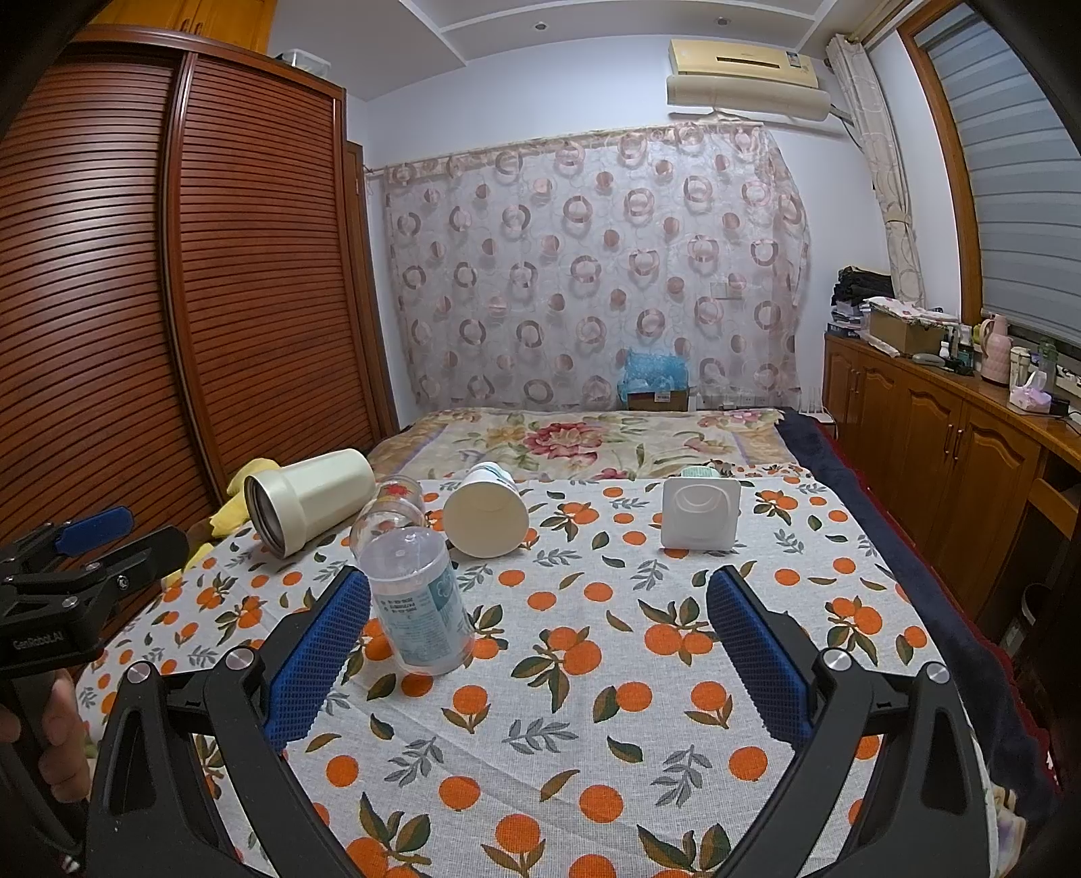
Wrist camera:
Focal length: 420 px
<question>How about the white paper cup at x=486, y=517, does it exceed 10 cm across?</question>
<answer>no</answer>
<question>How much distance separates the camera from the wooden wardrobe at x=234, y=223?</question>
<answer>73.7 cm</answer>
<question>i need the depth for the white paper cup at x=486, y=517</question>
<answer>33.6 cm</answer>
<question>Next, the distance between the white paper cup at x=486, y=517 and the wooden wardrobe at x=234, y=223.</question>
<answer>106.8 cm</answer>
